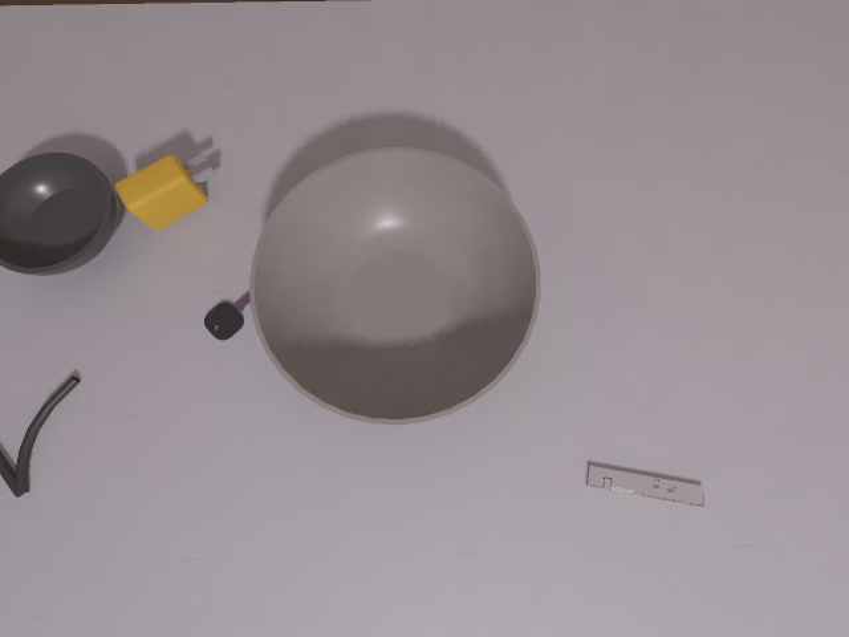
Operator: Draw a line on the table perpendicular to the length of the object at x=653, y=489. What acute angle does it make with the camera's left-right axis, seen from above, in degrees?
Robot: approximately 81 deg
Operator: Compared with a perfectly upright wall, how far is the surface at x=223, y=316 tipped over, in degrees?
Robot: approximately 90 deg
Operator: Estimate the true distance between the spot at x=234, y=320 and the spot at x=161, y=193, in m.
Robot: approximately 0.098 meters
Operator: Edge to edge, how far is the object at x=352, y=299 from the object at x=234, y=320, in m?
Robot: approximately 0.031 meters
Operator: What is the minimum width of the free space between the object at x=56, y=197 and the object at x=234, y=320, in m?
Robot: approximately 0.083 meters
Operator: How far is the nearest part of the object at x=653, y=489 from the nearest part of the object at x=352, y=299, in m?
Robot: approximately 0.095 meters
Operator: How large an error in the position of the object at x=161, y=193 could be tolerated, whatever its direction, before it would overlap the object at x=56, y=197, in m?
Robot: approximately 0.006 meters
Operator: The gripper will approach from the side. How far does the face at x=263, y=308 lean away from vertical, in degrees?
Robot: approximately 22 deg
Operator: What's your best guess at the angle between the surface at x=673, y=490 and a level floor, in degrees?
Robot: approximately 0 deg
